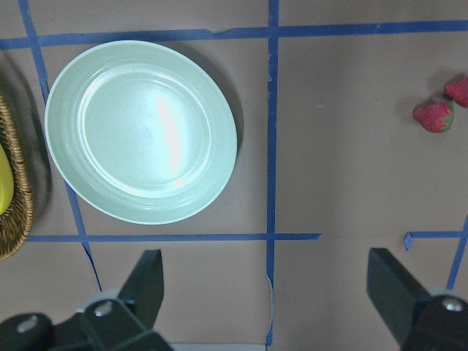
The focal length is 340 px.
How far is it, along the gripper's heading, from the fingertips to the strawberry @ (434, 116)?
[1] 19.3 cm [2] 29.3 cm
1
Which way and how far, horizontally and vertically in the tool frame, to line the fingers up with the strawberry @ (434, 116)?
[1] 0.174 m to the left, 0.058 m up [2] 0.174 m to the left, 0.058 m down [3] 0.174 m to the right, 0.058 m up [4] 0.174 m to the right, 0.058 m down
3
